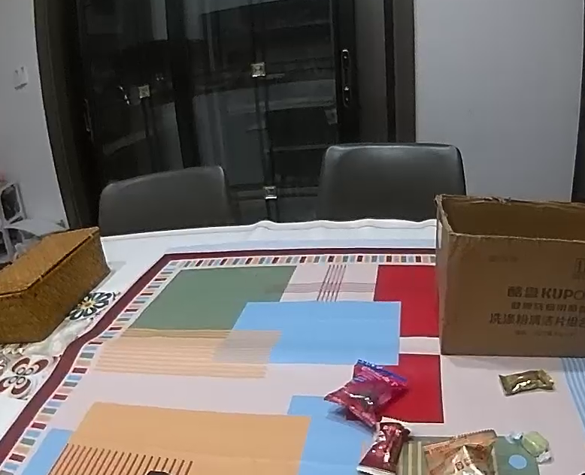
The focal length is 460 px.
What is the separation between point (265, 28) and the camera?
5.538 ft

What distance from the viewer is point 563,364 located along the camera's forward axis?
0.448 meters

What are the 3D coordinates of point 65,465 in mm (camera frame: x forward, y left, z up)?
(411, 256, -223)

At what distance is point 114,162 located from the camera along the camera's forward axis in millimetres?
2101

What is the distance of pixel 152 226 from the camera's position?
1.146 m

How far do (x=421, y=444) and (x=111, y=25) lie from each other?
6.882 feet

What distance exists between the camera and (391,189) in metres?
1.190

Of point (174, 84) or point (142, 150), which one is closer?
point (174, 84)

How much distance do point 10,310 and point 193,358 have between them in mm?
363

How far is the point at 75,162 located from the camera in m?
2.045

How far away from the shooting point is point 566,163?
4.874 ft

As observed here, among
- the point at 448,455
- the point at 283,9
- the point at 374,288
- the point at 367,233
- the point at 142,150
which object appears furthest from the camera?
the point at 142,150

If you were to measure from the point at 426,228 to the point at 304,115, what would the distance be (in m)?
1.034

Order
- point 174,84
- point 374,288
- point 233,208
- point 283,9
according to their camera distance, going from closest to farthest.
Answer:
1. point 374,288
2. point 233,208
3. point 283,9
4. point 174,84

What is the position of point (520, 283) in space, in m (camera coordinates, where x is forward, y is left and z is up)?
(0.441, -0.237, -0.042)

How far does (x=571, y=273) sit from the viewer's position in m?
0.420

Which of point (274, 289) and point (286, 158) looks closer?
point (274, 289)

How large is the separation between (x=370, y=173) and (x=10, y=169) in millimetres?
1868

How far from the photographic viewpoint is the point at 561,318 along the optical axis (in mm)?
441

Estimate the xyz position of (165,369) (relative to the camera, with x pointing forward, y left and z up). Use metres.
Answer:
(0.552, 0.164, -0.158)

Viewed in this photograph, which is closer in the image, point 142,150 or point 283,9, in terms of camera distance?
point 283,9

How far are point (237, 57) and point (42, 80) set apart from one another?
3.065 feet

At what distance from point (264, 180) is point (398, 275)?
129.8cm
